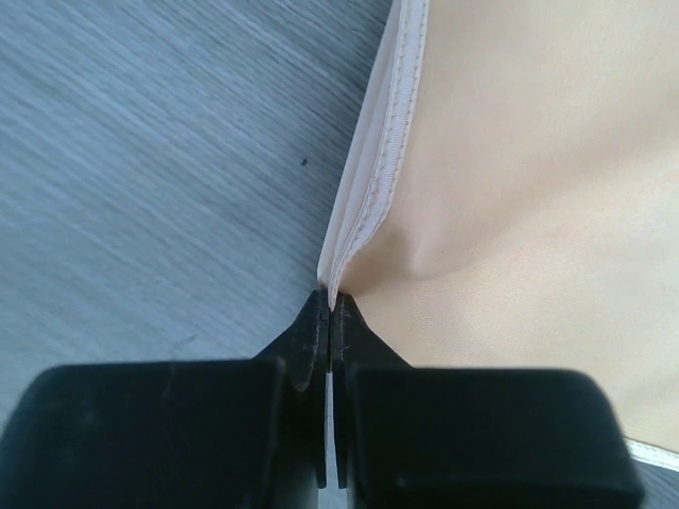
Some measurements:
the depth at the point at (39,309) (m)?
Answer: 0.174 metres.
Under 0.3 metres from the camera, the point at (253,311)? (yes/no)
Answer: Yes.
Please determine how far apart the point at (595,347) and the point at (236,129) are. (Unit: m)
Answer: 0.160 metres.
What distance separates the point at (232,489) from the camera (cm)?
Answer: 3.1 centimetres.
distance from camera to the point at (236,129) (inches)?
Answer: 5.9 inches.
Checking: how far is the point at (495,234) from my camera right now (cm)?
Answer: 15.1 centimetres.
